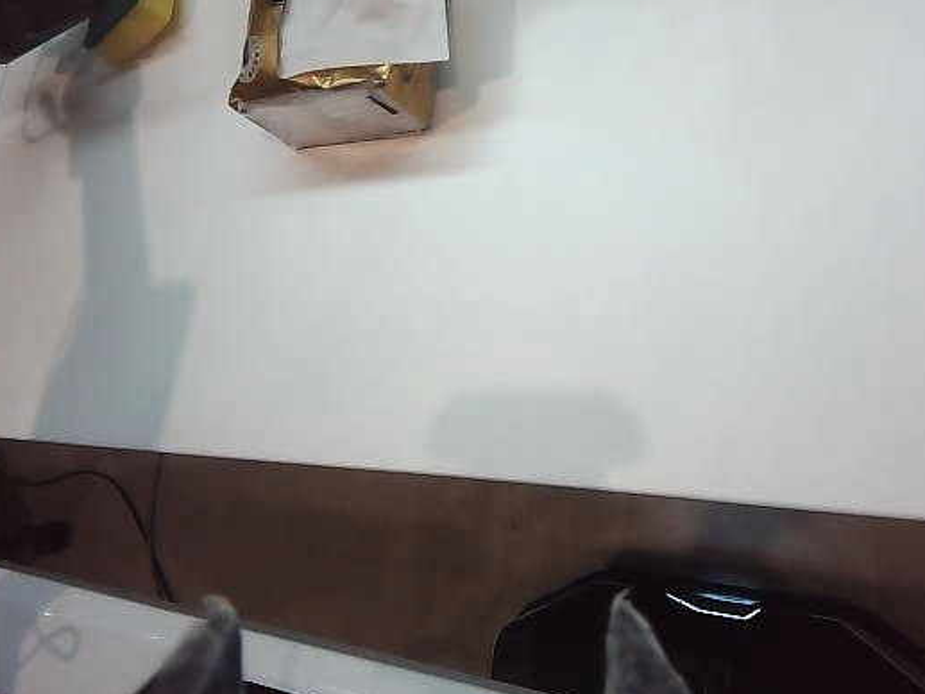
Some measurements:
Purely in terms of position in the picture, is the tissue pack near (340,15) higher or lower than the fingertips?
Higher.
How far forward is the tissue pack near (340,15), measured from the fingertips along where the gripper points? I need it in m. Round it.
0.35m.
